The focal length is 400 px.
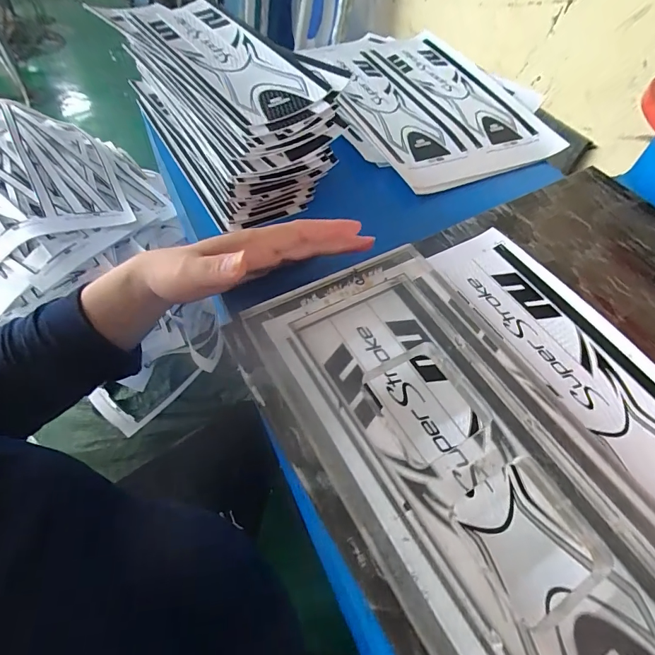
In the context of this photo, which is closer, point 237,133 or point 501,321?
point 501,321

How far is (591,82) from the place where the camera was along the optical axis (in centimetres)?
93.0

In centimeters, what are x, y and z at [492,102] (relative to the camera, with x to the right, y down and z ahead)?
(22.9, -31.4, 55.2)

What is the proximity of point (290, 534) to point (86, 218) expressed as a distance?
0.584 m

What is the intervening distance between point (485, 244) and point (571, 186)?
15.0 centimetres

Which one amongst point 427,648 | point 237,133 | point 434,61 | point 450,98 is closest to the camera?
point 427,648

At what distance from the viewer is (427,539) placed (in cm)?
21.2

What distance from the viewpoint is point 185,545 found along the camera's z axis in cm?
47.8

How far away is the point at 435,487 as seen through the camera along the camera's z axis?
0.237 m

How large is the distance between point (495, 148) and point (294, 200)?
0.273 m

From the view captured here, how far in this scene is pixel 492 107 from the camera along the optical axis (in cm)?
54.3

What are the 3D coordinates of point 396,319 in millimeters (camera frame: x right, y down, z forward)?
(51, -6, 299)

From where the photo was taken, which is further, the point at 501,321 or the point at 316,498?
the point at 501,321

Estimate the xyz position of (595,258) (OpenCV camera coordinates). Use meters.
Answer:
(0.248, -0.064, 0.368)

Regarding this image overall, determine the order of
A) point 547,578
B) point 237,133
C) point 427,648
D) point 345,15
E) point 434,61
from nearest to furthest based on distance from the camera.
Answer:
point 427,648 → point 547,578 → point 237,133 → point 434,61 → point 345,15

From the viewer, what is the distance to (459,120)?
1.673 ft

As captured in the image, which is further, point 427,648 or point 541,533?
point 541,533

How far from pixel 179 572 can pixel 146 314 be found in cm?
33.0

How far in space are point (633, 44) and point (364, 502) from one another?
1110 mm

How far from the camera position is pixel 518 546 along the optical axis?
0.228 meters

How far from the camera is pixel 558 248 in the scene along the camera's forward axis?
0.372 metres

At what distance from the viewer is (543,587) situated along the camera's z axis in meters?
0.216

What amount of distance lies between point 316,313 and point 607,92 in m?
1.025
